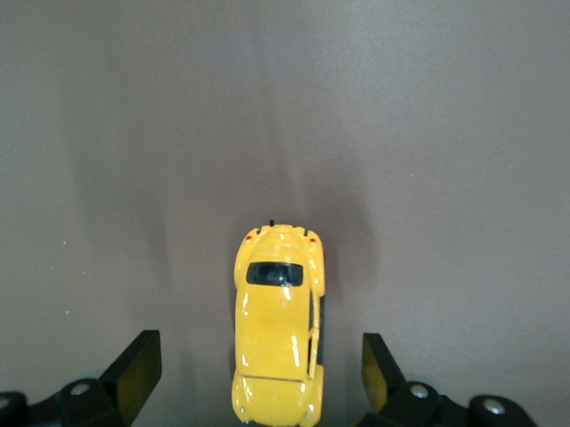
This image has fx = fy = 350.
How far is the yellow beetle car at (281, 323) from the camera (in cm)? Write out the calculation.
Actual size: about 4.0 cm
Opposite edges: (235, 323), (320, 324)
Size in the image = sqrt((320 - 235)^2 + (324 - 323)^2) = 85 px
Depth = focal length * actual size / size in the image = 350 * 4.0 / 85 = 16.5 cm
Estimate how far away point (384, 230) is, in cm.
17.7
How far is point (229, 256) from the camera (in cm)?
18.9
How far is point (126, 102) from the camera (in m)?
0.190
